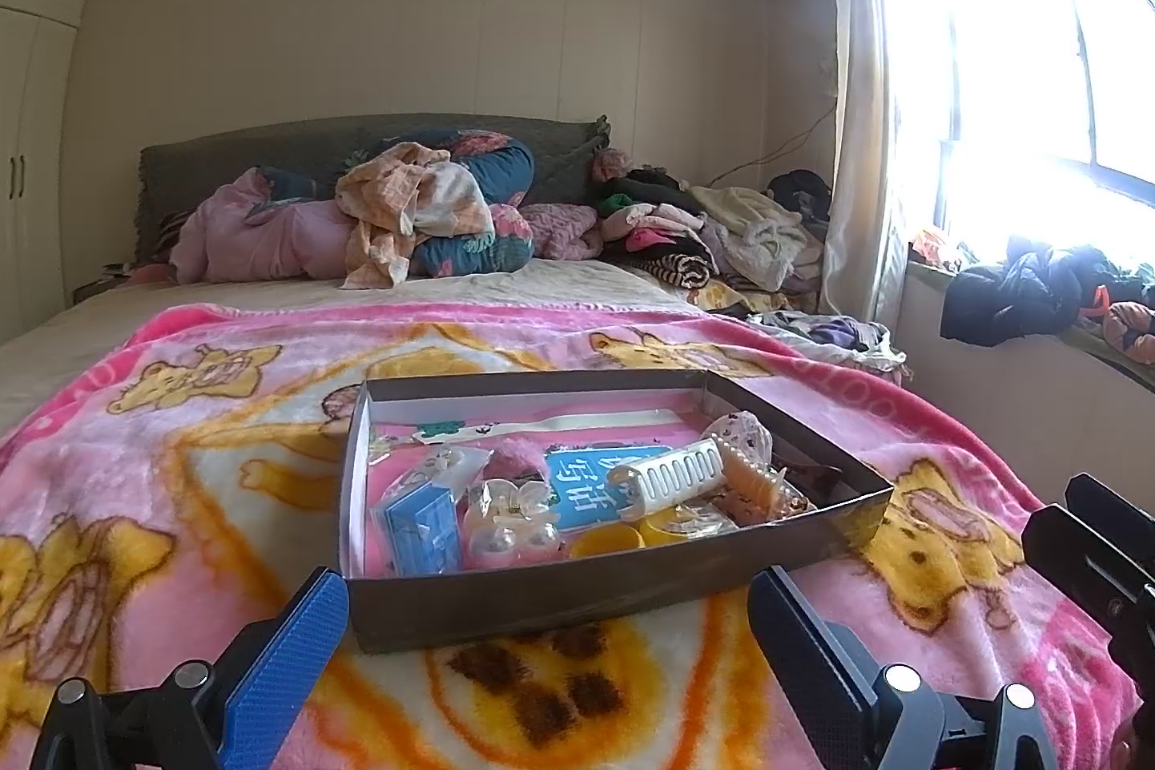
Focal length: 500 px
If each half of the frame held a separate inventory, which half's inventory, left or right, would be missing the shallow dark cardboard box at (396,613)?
right
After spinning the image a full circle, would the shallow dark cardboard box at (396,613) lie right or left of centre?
left
